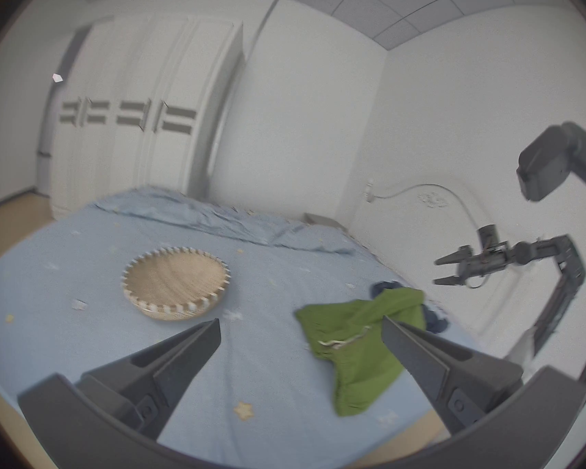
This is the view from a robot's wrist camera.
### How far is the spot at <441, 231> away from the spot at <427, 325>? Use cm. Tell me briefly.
Looks like 60.6 cm.

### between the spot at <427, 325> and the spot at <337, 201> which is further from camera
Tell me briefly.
The spot at <337, 201> is deeper.

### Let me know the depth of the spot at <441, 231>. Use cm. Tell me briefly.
Somewhere near 86.4 cm.

